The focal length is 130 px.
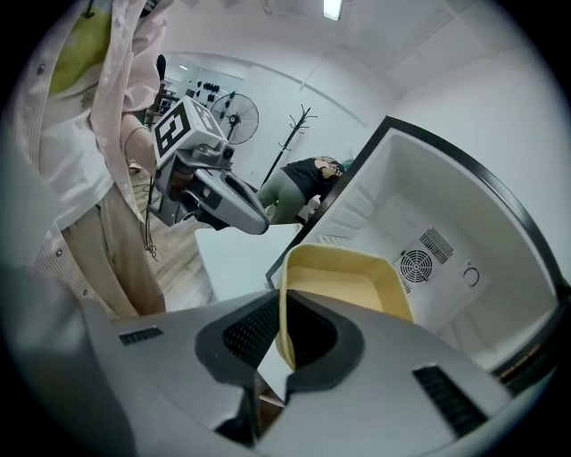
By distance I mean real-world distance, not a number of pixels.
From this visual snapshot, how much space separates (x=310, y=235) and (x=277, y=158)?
2.057 meters

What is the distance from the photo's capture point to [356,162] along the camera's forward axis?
0.680ft

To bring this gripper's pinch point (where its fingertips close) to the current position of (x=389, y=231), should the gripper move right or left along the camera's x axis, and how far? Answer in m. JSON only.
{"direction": "right", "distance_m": 0.292}

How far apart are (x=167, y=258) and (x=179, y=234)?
28.6 centimetres

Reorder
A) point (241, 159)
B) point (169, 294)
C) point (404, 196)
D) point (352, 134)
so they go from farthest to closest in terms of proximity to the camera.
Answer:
point (241, 159), point (352, 134), point (169, 294), point (404, 196)

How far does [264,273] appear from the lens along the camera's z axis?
0.404m

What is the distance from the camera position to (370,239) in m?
0.354

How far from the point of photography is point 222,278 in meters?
0.320

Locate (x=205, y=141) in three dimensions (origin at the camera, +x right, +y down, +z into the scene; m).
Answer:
(-0.097, -0.102, 0.132)

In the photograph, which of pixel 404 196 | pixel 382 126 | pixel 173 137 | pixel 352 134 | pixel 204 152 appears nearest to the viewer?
pixel 173 137

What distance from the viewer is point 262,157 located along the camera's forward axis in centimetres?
208.5

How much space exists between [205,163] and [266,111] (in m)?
2.429

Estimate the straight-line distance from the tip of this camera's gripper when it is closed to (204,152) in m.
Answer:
0.167

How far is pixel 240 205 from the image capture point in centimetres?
14.4

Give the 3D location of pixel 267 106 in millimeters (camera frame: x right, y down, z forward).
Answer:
(-306, -1935, 1738)

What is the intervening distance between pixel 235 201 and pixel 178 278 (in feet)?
3.625

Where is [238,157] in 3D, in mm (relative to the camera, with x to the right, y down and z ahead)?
(-836, -1213, 2147)

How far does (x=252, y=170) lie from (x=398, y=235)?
91.73 inches

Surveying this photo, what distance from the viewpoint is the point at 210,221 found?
0.194 metres

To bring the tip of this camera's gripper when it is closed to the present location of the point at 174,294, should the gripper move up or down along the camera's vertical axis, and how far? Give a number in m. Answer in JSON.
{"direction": "down", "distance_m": 0.429}

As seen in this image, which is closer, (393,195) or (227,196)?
(227,196)

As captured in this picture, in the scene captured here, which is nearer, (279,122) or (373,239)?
(373,239)

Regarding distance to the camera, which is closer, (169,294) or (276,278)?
(276,278)

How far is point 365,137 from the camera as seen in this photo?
1715mm

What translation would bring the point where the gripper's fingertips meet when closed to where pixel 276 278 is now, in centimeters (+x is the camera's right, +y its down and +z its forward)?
(-2.0, 8.5, 23.7)

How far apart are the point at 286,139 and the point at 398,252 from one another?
7.137 feet

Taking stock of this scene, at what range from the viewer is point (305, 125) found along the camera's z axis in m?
1.783
